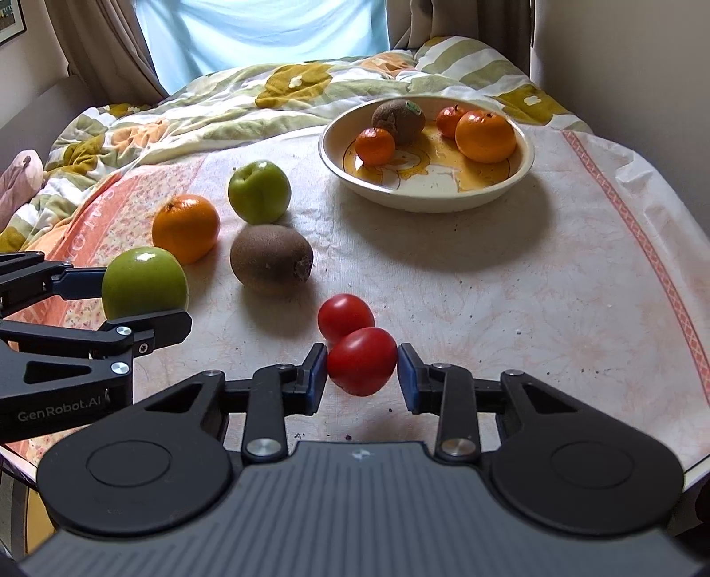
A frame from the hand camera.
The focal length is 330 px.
Query: Would the red tomato near 363,361 take up more of the picture if it were relocated to the kiwi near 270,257's position?
Result: no
Query: Is it a mistake to think the kiwi is larger in real life than the red tomato near 363,361?
Result: no
Query: At the same distance, could all of the red tomato near 363,361 be captured in a frame sized to just contain the kiwi?
Result: yes
Query: If both were the same real size, which would look bigger in the photo: the red tomato near 363,361 or the green apple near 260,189?
Result: the red tomato
